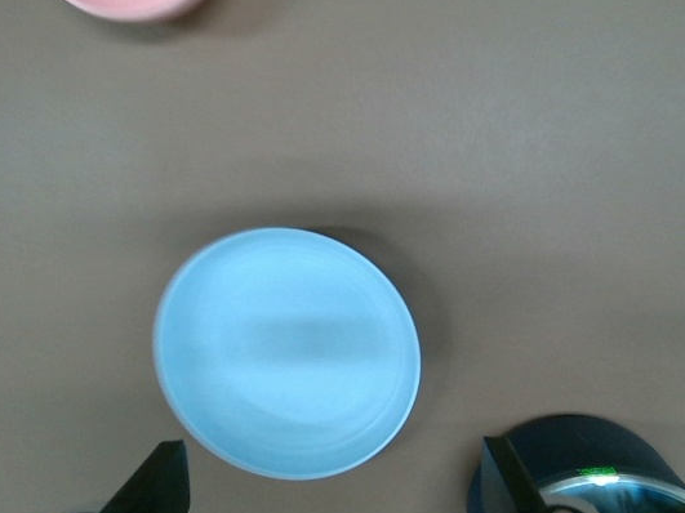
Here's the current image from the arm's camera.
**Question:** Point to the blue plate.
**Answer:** <288, 352>

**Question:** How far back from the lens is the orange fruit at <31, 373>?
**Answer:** Can't see any orange fruit

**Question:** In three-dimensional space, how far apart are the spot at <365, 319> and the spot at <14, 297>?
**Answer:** 29.5 centimeters

